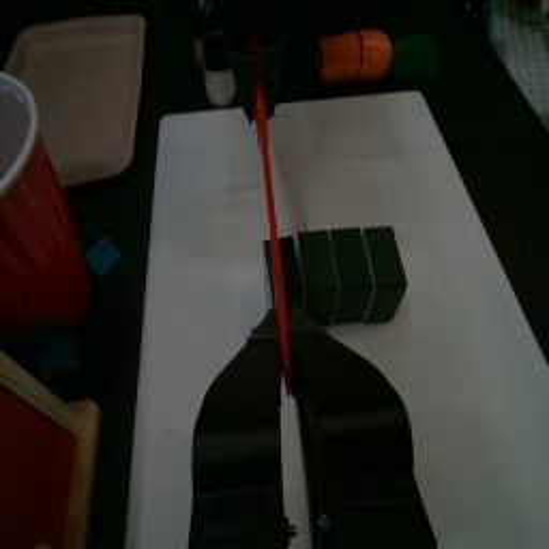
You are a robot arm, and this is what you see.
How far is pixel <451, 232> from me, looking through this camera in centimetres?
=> 26.5 centimeters
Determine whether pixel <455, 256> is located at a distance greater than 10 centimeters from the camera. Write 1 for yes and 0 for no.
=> 1
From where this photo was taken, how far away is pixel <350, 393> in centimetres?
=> 8.1 centimeters
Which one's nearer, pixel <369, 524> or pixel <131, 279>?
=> pixel <369, 524>
